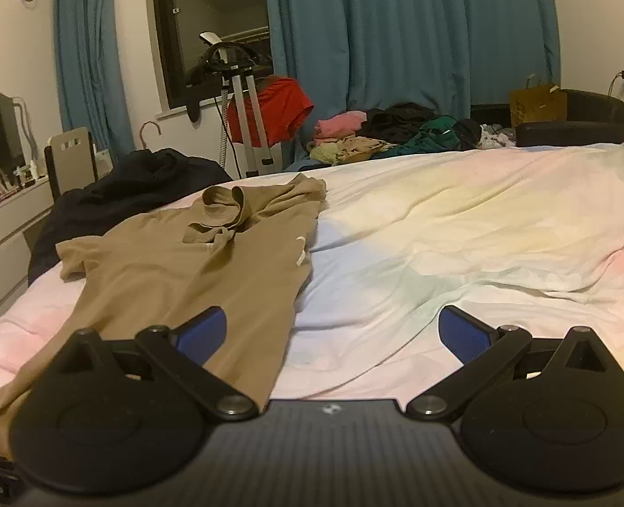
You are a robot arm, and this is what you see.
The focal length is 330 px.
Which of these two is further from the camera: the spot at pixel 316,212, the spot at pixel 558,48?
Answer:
The spot at pixel 558,48
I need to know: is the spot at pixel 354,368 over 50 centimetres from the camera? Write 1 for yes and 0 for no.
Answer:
0
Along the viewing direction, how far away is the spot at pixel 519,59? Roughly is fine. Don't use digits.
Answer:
One hundred thirty-five centimetres
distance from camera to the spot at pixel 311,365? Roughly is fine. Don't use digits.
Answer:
Twenty-nine centimetres
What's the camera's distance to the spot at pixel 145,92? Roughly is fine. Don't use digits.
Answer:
One hundred seventy-three centimetres
